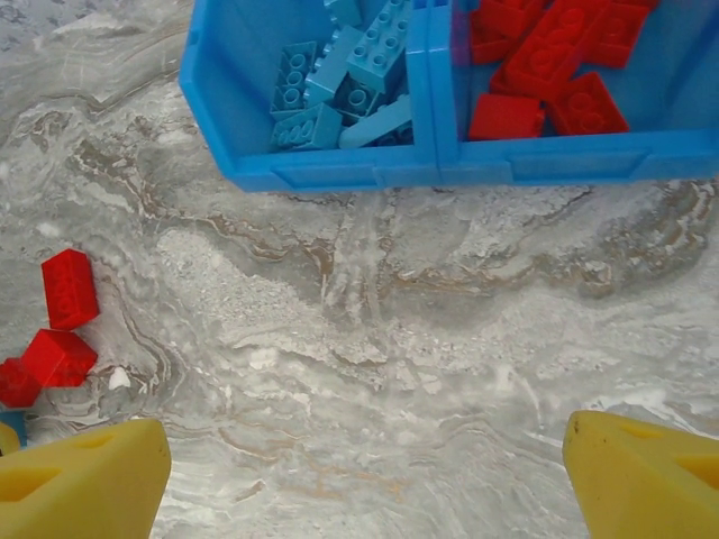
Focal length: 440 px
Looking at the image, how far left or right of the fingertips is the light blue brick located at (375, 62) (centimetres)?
To line the gripper up with the light blue brick located at (375, 62), it needs to move 1.0 centimetres right.
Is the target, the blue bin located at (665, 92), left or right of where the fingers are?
Compared with the jaws, the blue bin located at (665, 92) is off to the right.
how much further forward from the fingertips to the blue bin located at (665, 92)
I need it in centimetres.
Depth-wise, along the approach, the blue bin located at (665, 92) lies in front of the fingers by 23.5 centimetres.
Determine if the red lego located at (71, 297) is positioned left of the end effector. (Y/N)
Y
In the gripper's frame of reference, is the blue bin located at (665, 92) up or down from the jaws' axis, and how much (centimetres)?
For the arm to point straight at the blue bin located at (665, 92), its up/down shift in the end effector's frame is 5.6 centimetres up.
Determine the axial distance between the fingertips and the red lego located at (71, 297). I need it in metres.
The approach-axis offset between the TCP and the red lego located at (71, 297) is 0.255 metres.
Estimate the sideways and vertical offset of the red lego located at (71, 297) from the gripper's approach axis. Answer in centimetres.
The sideways and vertical offset from the gripper's axis to the red lego located at (71, 297) is 24.5 centimetres left and 10.6 centimetres down.
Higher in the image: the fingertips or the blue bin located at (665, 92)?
In the image, the blue bin located at (665, 92) appears higher than the fingertips.
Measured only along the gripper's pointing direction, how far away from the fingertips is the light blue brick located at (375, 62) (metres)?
The gripper's remaining advance to be level with the light blue brick located at (375, 62) is 0.268 metres.
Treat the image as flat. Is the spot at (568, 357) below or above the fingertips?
In the image, the spot at (568, 357) is above the fingertips.
